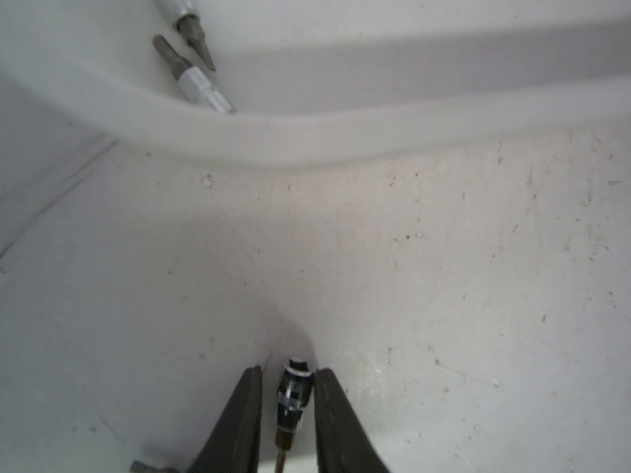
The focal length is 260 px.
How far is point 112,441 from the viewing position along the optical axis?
0.088m

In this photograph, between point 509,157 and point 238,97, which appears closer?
point 238,97

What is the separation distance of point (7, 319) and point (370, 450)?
4.66 inches

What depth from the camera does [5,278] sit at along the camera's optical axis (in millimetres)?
79

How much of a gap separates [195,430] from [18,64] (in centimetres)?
13.2

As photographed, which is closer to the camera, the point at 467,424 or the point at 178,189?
the point at 178,189

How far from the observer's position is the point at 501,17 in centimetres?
11.0

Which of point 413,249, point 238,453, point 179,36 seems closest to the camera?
point 238,453

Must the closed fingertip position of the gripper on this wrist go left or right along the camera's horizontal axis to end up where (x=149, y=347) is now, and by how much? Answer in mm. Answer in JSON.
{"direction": "left", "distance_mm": 50}

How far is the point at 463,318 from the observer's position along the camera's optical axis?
11.4 centimetres

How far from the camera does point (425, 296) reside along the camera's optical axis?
11.1 cm

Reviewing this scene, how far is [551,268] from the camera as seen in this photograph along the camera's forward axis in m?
0.122

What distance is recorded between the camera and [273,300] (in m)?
0.098

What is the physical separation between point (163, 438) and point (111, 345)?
3.6 centimetres

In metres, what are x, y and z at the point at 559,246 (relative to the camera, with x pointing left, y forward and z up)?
(-0.103, 0.123, -0.004)

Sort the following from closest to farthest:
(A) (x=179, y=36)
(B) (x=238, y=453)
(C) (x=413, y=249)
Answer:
1. (B) (x=238, y=453)
2. (A) (x=179, y=36)
3. (C) (x=413, y=249)

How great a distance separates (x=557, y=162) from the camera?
0.122 meters

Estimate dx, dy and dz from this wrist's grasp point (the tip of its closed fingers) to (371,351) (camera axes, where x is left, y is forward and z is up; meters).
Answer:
(-0.030, 0.011, 0.007)

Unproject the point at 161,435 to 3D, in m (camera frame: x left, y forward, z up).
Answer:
(0.055, 0.091, -0.067)

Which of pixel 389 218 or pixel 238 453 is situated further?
pixel 389 218

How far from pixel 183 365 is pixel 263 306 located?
34 mm

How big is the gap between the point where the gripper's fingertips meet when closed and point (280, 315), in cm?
2.2

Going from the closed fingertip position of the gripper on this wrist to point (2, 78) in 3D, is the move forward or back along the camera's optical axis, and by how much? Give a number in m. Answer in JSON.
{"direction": "back", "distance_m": 0.018}

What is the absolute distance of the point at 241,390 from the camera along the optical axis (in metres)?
0.081

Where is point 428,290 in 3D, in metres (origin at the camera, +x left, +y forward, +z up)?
(-0.044, 0.111, -0.020)

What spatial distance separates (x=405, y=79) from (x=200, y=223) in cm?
9.1

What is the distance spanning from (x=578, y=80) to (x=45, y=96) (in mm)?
203
